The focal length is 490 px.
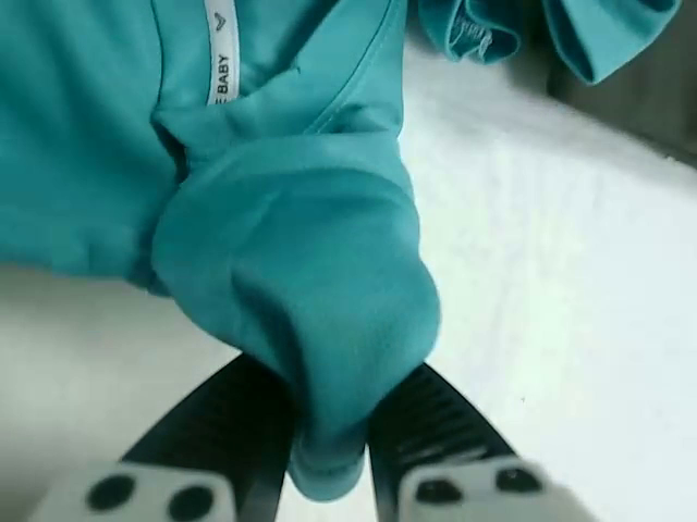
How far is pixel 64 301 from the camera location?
0.161m

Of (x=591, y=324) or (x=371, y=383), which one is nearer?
(x=371, y=383)

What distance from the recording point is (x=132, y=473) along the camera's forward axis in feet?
0.246

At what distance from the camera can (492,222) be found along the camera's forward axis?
0.596 ft

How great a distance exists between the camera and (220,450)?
86 mm

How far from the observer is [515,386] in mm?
183

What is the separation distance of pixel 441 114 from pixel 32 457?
182 mm

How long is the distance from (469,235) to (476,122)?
4.2cm

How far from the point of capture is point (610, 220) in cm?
18.8

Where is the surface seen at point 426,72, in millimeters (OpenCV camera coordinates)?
(24, -68, 177)

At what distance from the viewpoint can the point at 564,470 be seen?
18.6cm

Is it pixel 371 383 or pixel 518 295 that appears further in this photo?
pixel 518 295

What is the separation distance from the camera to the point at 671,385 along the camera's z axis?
192 mm

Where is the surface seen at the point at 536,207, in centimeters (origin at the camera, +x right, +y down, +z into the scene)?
(6.6, -2.0, 18.4)

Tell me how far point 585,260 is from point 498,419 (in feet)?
0.224

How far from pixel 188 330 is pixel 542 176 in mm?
139
